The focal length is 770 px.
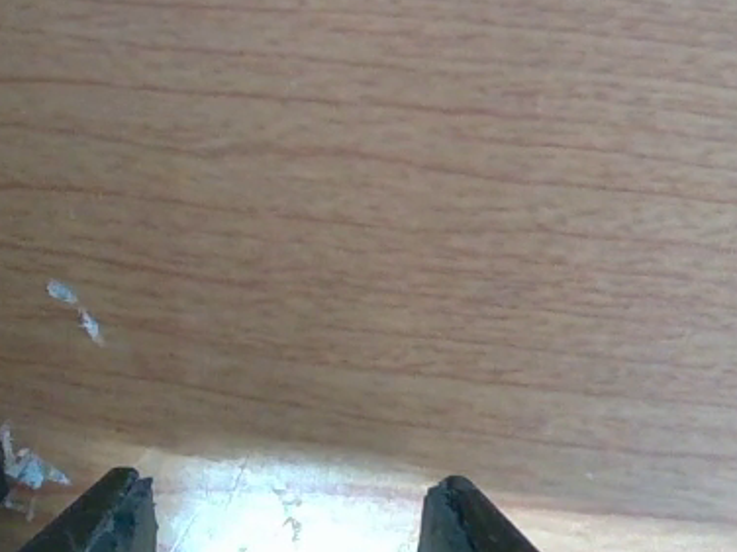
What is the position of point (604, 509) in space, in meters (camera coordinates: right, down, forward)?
(0.032, 0.032, 0.109)

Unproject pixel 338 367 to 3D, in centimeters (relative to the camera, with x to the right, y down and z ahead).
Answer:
(-0.4, 1.2, 10.5)

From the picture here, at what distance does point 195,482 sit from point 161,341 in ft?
0.069

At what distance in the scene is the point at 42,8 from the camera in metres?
0.095

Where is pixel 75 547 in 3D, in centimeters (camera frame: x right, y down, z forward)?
(-2.7, 2.5, 6.9)

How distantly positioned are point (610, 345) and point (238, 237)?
51mm

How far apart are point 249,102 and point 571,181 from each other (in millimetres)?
42

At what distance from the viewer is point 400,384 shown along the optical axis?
105 millimetres

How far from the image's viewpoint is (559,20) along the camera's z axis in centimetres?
9.6

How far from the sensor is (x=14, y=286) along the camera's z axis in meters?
0.102

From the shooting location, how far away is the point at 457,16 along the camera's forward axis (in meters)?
0.096

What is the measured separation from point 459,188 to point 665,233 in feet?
0.087

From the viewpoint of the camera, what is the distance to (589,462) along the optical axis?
0.108 metres

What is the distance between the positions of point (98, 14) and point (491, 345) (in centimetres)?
6.7

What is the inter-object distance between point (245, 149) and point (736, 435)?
7.5 cm

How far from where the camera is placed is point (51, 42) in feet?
0.314

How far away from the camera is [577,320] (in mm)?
104

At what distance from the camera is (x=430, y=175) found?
3.93 inches
